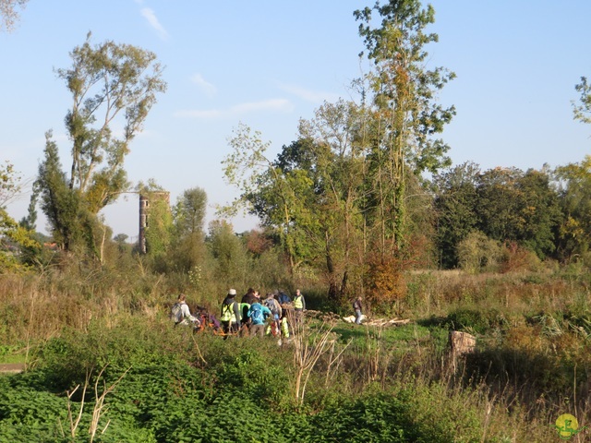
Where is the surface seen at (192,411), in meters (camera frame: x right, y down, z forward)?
(-1.31, 2.42, 9.56)

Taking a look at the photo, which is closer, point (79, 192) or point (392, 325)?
point (392, 325)

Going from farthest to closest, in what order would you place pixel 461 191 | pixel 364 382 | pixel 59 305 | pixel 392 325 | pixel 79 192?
pixel 461 191, pixel 79 192, pixel 392 325, pixel 59 305, pixel 364 382

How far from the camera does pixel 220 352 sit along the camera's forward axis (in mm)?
11984

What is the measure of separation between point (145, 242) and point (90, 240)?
2954cm

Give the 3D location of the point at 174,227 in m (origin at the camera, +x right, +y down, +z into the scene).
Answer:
(-11.16, 0.55, 68.94)

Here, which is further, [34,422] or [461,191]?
[461,191]

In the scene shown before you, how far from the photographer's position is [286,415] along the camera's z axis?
945 centimetres

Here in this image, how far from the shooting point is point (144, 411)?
1001 cm

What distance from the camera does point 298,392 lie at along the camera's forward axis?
996 cm

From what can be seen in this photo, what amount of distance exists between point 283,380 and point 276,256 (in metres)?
30.1

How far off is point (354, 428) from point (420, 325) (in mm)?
17129

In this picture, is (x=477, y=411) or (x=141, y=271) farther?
(x=141, y=271)

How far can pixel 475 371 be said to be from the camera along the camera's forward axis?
1286 centimetres

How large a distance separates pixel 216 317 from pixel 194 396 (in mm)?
14499

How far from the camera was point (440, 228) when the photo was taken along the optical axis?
58438mm

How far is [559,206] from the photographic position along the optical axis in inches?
2522

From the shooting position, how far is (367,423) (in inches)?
341

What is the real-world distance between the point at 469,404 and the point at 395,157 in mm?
22349

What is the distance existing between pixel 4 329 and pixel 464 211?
4625cm

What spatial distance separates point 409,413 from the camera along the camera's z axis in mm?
8695

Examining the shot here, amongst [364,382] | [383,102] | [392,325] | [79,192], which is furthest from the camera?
[79,192]

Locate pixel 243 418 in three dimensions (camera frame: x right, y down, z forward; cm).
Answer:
(-62, 233, 887)
